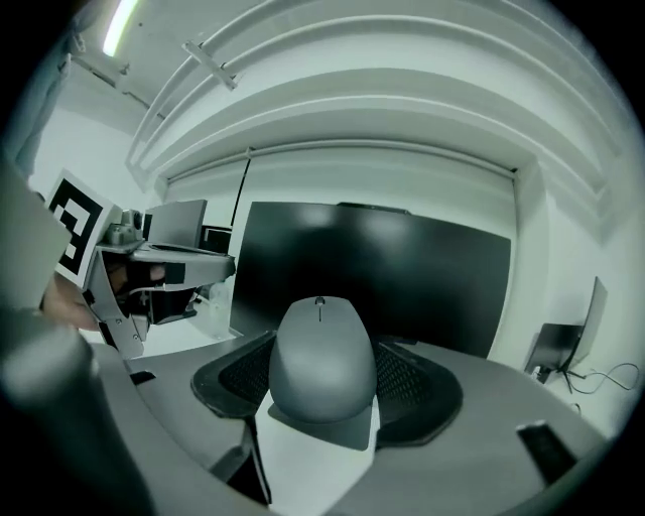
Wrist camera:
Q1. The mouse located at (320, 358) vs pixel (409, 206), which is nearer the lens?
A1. mouse located at (320, 358)

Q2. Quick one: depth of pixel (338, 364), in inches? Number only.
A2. 2.6

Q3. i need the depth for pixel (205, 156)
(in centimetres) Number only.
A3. 96.6

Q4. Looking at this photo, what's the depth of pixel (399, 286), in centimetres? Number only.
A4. 21.5

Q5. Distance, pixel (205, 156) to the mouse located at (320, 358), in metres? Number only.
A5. 1.659

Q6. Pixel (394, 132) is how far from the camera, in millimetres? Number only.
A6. 584

